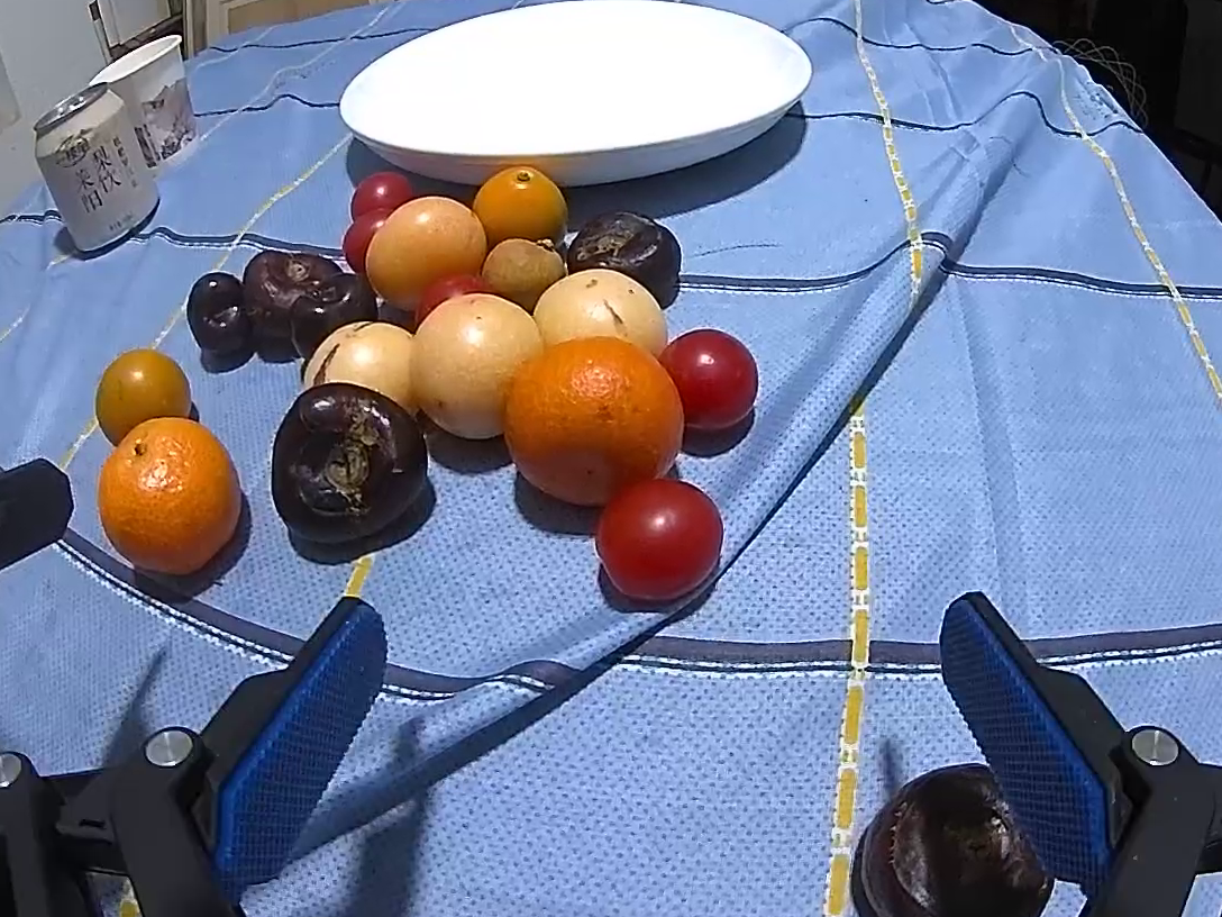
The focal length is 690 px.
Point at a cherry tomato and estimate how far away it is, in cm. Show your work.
Location: (658, 536)
Endpoints: (599, 560), (722, 520)
Size in pixels = sqrt((722 - 599)^2 + (560 - 520)^2) = 129 px
Real size ≈ 3.0 cm
Distance from the camera = focal length * real size / size in pixels = 690 * 3.0 / 129 = 16.0 cm
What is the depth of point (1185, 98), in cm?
102.4
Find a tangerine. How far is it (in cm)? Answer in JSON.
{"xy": [170, 495], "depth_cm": 15.2}
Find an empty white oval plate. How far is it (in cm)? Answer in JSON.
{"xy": [577, 87], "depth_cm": 38.4}
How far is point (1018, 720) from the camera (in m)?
0.079
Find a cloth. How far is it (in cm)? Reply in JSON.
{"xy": [830, 407], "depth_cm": 20.1}
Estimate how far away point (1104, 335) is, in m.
0.234
